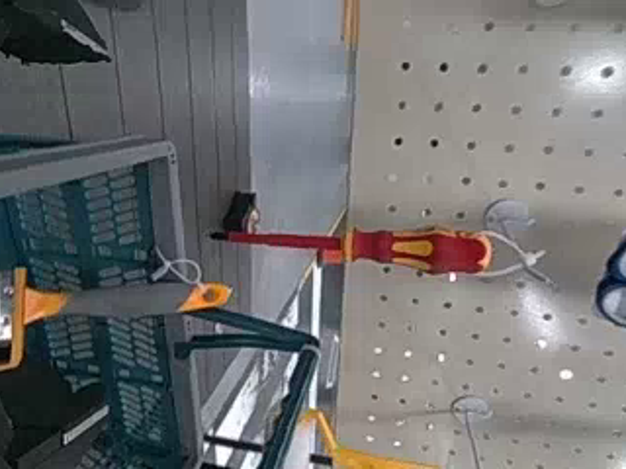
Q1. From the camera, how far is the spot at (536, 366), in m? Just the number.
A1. 0.389

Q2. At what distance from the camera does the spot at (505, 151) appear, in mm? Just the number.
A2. 336

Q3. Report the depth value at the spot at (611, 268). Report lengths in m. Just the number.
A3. 0.267

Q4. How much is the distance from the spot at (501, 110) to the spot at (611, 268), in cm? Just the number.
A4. 14.0

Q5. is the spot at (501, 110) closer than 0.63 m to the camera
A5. yes

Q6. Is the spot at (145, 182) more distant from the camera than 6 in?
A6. yes

